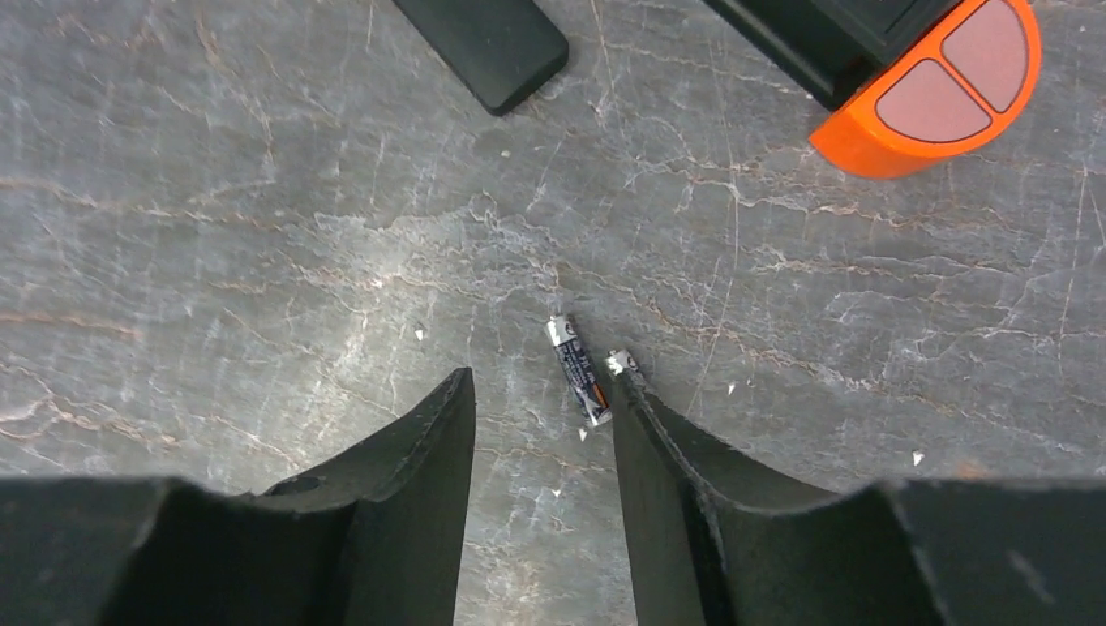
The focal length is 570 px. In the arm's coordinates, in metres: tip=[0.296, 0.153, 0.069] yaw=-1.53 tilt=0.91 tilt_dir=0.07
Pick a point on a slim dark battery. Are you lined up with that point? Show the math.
Slim dark battery: pixel (579, 369)
Going straight down, the gripper lands at: (552, 362)
Offset right in the image ≈ 0.010 m
Offset up in the image ≈ -0.002 m
Image right, in the arm's axes = (cos(yaw), sin(yaw)) = (cos(-1.53), sin(-1.53)) = (0.041, -0.999)
Image up, in the arm's axes = (-sin(yaw), cos(yaw)) = (0.999, 0.041)
Move = offset right · image right + offset up · image up = 0.010 · (0.041, -0.999) + (-0.002) · (0.999, 0.041) = (-0.002, -0.010) m
Goal = tip + move = (0.296, 0.153) + (-0.002, -0.010) = (0.294, 0.143) m
Distance to move = √((-0.002)² + (-0.010)²) = 0.010 m
Lined up (within 0.02 m)? 0.010 < 0.02, so yes
